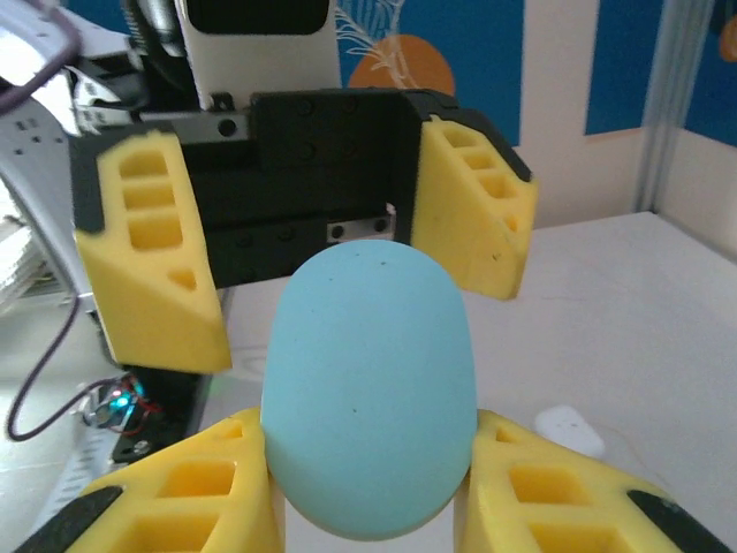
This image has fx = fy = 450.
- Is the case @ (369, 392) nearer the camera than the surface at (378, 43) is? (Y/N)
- Y
